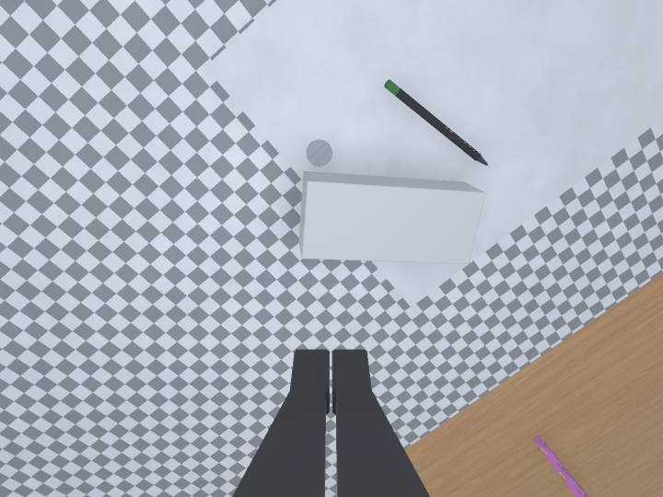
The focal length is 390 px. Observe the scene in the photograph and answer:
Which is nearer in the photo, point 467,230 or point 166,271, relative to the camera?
point 467,230

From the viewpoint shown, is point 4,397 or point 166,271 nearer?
point 166,271

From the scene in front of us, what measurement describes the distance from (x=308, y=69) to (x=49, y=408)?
0.44 m

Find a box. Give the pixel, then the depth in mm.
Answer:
[388,218], 343 mm

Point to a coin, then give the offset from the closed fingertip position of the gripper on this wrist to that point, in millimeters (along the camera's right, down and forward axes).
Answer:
(319, 153), offset (-11, -117, 249)

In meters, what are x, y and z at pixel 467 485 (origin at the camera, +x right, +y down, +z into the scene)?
(0.695, 1.213, 2.011)

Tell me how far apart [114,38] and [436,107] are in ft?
0.89

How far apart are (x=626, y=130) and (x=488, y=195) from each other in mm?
150

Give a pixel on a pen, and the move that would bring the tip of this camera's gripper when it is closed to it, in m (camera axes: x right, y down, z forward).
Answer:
[434, 121], offset (0.093, -0.145, 0.247)

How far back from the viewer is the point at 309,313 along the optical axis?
0.42 metres

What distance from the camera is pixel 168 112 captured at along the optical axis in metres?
0.33

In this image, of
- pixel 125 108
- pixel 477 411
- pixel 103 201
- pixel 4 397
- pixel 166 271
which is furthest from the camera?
pixel 477 411

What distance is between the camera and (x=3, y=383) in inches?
15.88

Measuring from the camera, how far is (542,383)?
5.955 ft

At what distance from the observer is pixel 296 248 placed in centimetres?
39.3

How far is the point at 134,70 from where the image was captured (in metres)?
0.32

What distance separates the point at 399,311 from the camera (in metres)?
0.44

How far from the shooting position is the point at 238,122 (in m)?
0.34

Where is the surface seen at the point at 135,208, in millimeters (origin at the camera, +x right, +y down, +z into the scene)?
(-177, -36, 357)

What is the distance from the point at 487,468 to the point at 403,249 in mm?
2094
